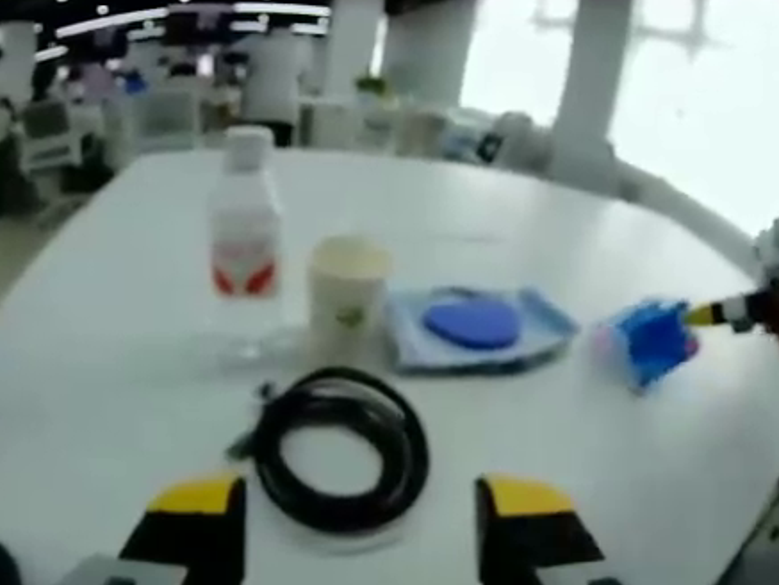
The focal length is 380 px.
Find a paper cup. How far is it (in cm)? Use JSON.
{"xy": [348, 263], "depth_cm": 29.0}
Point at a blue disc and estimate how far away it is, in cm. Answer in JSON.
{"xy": [475, 323], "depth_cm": 36.0}
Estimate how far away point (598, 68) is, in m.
1.955
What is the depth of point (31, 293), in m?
0.322
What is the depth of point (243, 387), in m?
0.273
